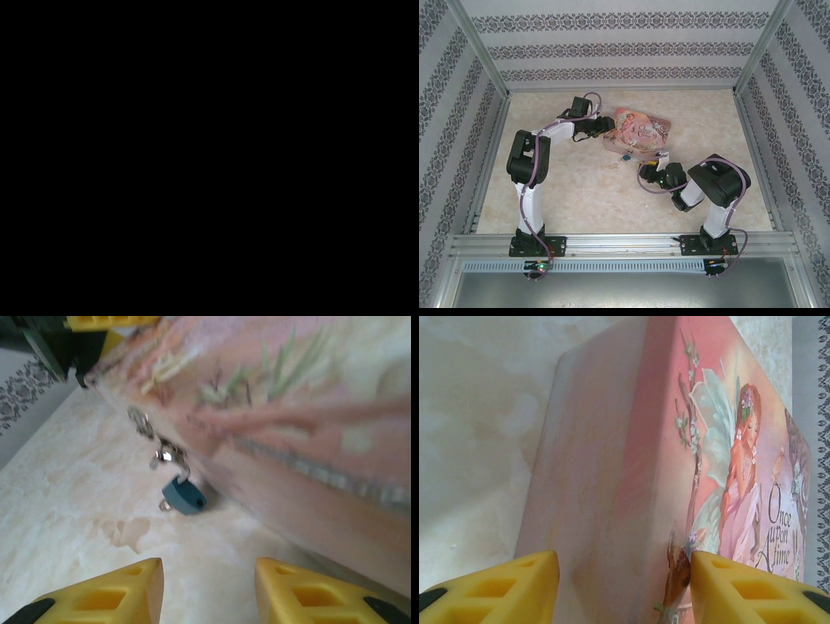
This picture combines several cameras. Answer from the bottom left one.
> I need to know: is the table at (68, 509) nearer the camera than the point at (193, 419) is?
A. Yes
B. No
B. No
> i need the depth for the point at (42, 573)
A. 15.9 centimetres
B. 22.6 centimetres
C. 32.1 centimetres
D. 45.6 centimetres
B. 22.6 centimetres
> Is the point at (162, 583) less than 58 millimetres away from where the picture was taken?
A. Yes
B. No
B. No
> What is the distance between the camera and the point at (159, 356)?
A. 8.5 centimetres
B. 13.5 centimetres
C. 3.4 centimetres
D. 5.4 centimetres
B. 13.5 centimetres
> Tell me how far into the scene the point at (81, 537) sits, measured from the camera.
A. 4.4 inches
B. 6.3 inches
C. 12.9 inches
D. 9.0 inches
D. 9.0 inches
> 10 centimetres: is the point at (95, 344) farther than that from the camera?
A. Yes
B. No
A. Yes
